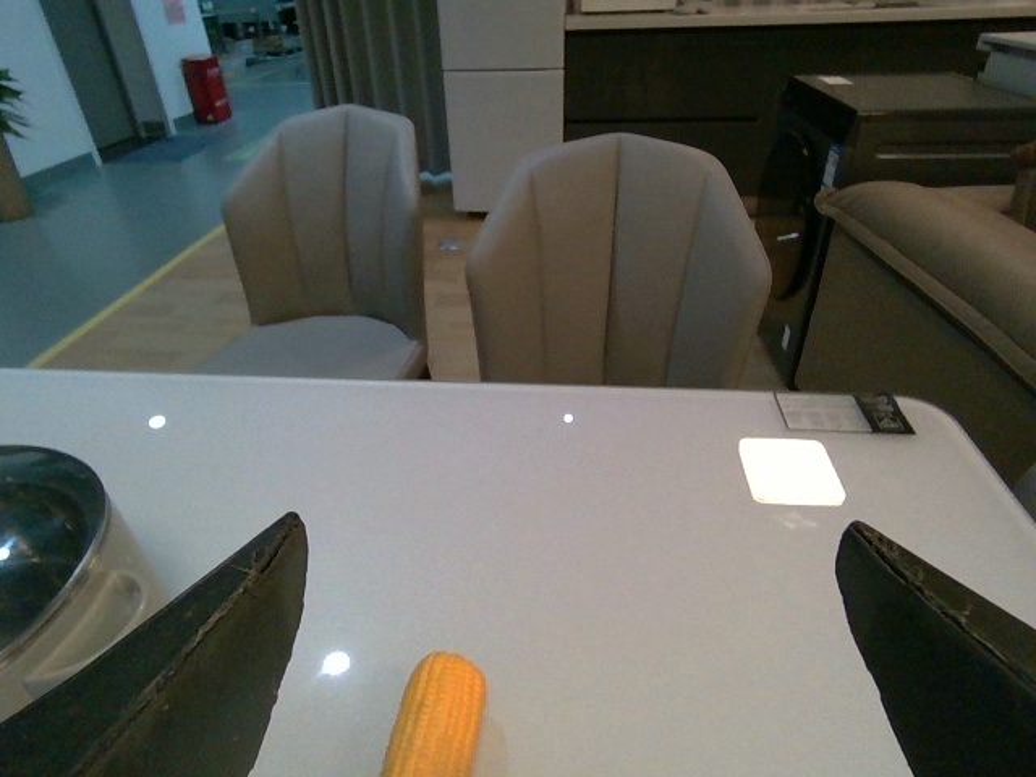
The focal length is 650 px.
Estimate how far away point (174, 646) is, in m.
0.070
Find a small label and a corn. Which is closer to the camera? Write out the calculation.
Small label: pixel (842, 411), depth ≈ 75.6 cm
Corn: pixel (434, 717), depth ≈ 37.5 cm
Comparison: 37.5 < 75.6
Closer to the camera: corn
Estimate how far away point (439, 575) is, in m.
0.554
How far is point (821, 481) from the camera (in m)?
0.654
